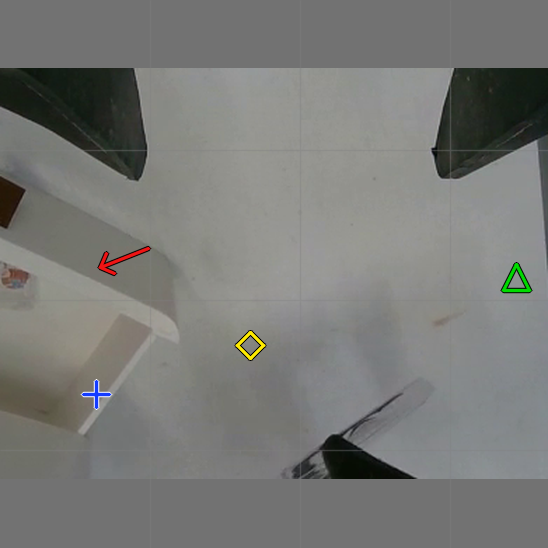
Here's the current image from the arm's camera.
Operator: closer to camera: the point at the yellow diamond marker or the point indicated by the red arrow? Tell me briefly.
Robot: Looks like the point indicated by the red arrow.
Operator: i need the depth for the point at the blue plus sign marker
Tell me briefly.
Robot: Somewhere near 39.1 centimeters.
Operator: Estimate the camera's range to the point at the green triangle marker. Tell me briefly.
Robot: Approximately 50.5 centimeters.
